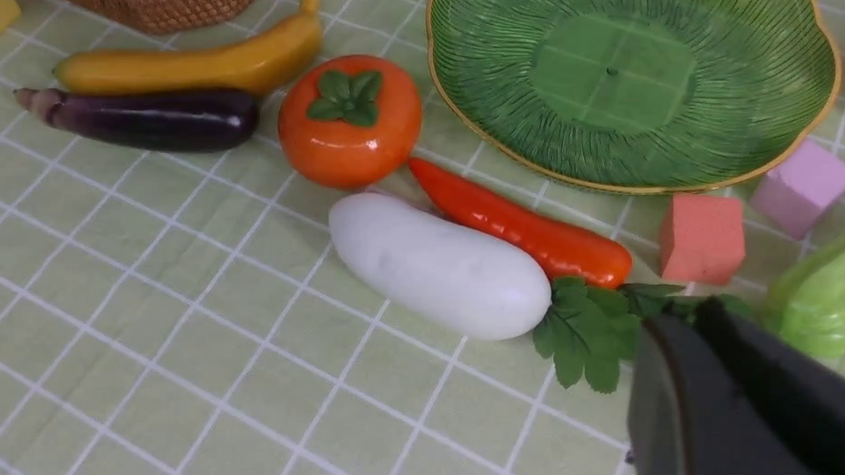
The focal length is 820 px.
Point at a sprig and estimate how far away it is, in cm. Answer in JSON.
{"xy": [584, 329], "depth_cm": 40.7}
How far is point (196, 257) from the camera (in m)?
0.490
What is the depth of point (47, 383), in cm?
45.2
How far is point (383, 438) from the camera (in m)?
0.421
